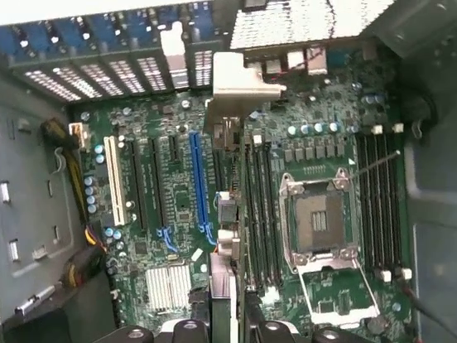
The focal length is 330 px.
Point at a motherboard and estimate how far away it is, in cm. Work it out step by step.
Location: (158, 182)
Endpoints: (92, 224), (405, 196)
Size in pixels = √((405 - 92)² + (224 - 196)²) = 314 px
Actual size ≈ 31.3 cm
Depth = focal length · actual size / size in pixels = 330 · 31.3 / 314 = 32.9 cm
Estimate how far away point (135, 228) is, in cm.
32.8
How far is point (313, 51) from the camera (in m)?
0.289
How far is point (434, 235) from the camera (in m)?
0.297
